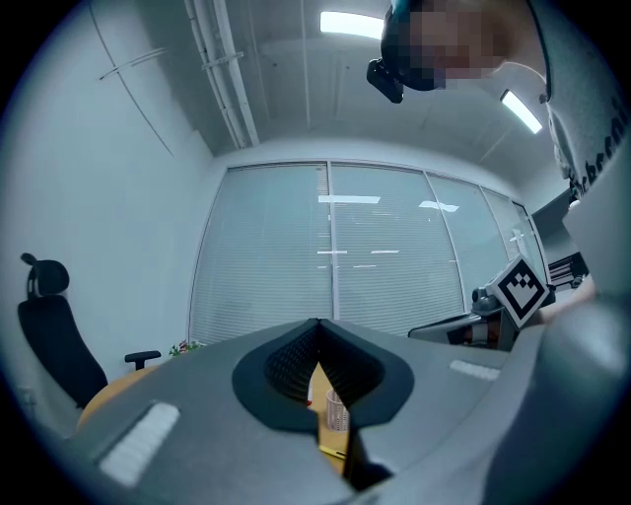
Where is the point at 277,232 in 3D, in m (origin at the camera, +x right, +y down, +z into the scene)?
(-0.292, -0.142, 1.067)

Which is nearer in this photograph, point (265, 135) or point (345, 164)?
point (345, 164)

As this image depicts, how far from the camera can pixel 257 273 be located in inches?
38.08

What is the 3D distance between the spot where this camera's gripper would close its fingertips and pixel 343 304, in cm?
85.9

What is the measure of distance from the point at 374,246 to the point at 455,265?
775 mm

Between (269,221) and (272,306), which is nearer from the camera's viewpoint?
(272,306)

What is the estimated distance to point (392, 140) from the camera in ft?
4.887

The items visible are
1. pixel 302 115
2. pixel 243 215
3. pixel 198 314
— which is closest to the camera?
pixel 198 314

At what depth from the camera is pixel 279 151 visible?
1.341 meters

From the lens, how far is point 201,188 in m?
1.178

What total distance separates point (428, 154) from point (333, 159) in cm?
134.2

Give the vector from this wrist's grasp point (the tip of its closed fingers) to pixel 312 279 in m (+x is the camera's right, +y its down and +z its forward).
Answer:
(-0.042, 0.131, 0.851)

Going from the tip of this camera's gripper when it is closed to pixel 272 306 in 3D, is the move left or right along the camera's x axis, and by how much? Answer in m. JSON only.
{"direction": "left", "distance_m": 0.294}

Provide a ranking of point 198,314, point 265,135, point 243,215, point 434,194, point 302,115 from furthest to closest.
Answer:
point 302,115 > point 265,135 > point 434,194 > point 243,215 > point 198,314

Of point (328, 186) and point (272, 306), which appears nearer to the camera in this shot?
point (272, 306)

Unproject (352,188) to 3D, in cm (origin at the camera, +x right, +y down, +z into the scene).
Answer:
(30.2, -54.0, 120.3)

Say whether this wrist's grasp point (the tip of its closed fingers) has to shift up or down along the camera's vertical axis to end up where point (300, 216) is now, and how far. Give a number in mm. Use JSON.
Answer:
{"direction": "up", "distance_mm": 322}

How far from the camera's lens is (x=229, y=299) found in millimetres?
905

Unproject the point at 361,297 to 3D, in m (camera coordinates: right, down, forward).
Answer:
(0.286, 0.298, 0.919)

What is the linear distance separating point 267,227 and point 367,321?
0.955 m

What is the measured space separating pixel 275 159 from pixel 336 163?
1.962ft

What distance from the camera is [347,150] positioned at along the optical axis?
1.364 meters

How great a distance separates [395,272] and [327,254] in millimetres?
500

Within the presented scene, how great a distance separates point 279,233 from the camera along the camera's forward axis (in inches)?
41.90

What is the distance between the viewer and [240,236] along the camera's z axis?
105.3 centimetres

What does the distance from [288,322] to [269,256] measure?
45.3 centimetres

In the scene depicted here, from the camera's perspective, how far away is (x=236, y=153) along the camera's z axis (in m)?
1.346
